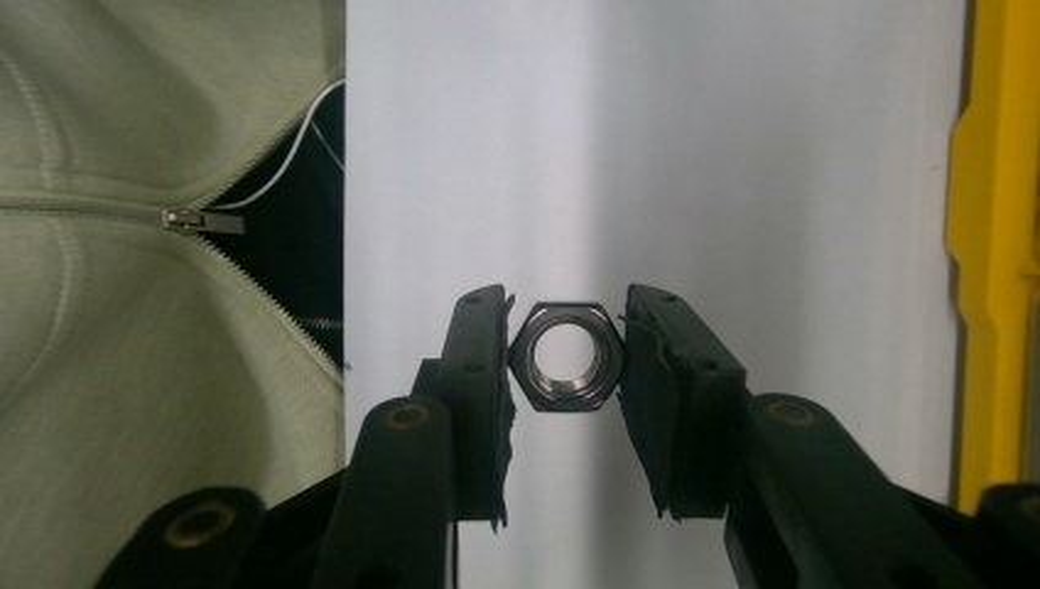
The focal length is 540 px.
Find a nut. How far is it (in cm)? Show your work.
Pixel: (572, 396)
Edge pixels: (511, 357), (621, 357)
Size in pixels = 621 - 511 = 110 px
Real size ≈ 2.0 cm
Depth = focal length · real size / size in pixels = 540 · 2.0 / 110 = 9.8 cm
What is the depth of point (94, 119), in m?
0.20
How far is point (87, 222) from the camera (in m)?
0.18
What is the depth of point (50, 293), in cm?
17.2
